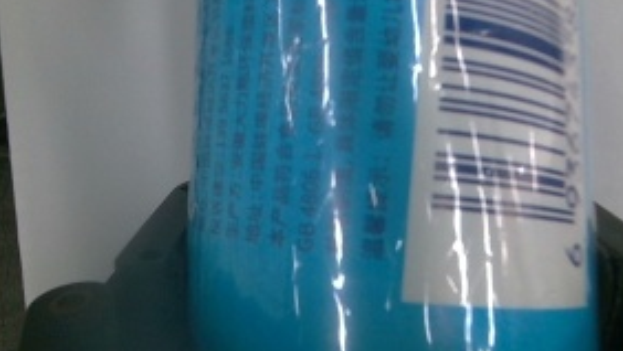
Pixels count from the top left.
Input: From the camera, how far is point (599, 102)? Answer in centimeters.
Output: Approximately 16.9cm
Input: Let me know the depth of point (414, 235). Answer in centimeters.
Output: Approximately 5.2cm
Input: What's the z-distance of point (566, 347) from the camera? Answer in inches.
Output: Approximately 2.4in
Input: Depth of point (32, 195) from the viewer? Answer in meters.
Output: Approximately 0.159m
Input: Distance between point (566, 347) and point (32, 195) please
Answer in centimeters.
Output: Approximately 16.0cm
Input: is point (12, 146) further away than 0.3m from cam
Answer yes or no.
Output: No
